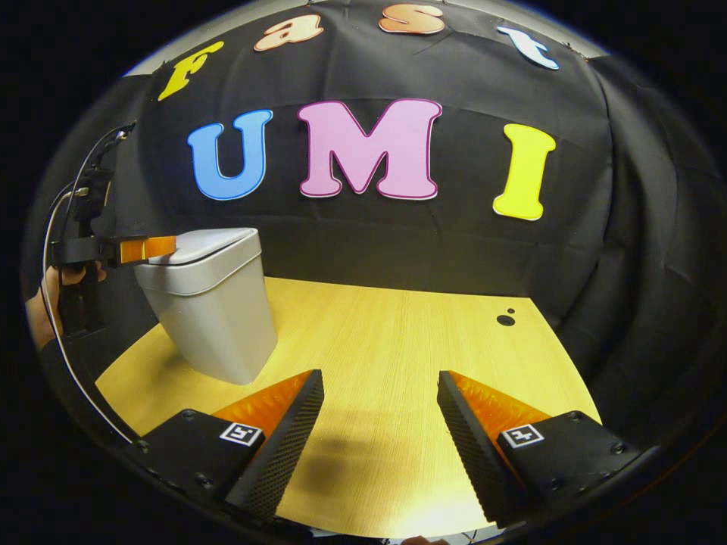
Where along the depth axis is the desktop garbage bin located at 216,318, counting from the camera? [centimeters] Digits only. 32.1
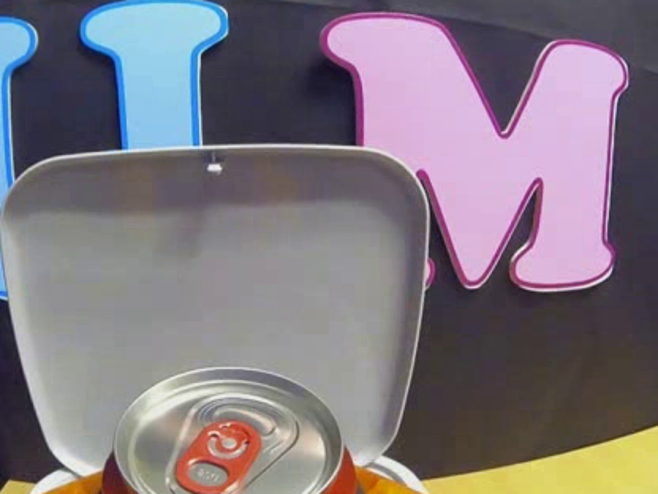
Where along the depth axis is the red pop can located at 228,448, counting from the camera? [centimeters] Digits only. 10.6
